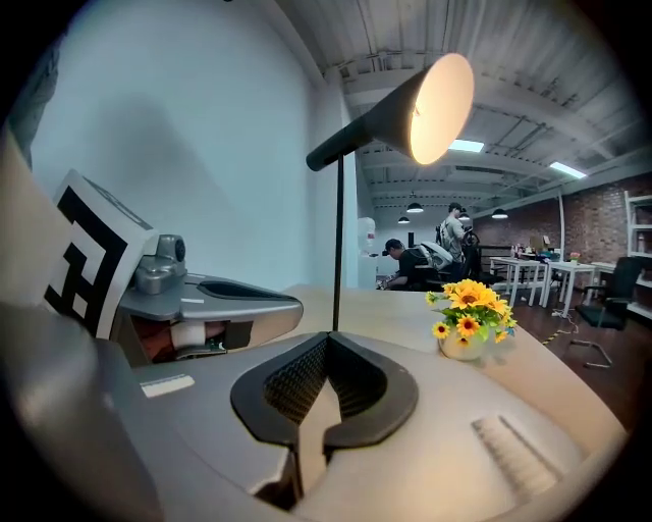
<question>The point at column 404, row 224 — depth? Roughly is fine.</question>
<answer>About 4.4 m</answer>
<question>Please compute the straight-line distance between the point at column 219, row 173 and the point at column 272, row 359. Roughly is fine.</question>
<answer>About 0.6 m</answer>
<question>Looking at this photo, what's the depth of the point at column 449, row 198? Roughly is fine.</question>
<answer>About 3.9 m</answer>
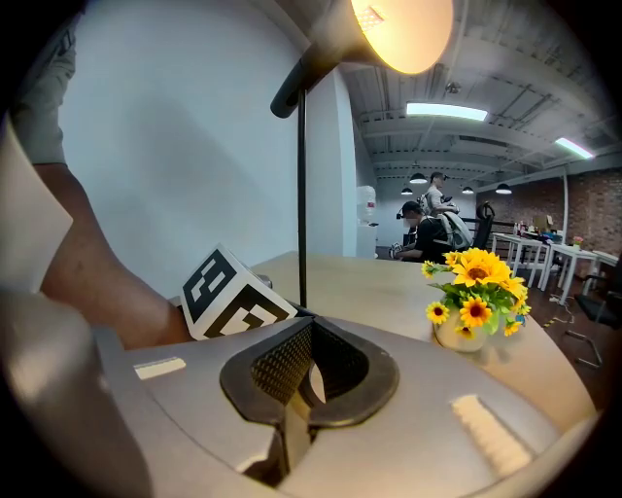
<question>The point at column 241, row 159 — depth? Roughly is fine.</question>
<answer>About 0.5 m</answer>
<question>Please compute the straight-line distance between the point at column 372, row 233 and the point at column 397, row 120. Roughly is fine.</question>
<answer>About 2.7 m</answer>
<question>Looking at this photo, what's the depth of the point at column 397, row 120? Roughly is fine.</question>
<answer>About 2.2 m</answer>
